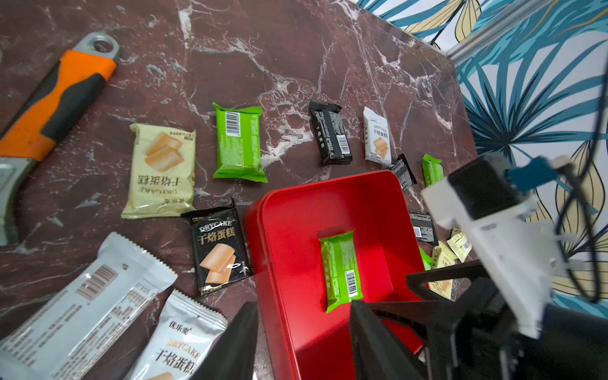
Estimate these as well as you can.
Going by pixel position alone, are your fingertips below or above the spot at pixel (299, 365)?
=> above
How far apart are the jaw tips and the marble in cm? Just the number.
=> 29
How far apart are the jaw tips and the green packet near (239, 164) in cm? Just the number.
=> 16
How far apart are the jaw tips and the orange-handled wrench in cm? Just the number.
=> 23
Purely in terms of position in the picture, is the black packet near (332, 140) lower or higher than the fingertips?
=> higher
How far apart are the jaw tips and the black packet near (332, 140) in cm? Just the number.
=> 22
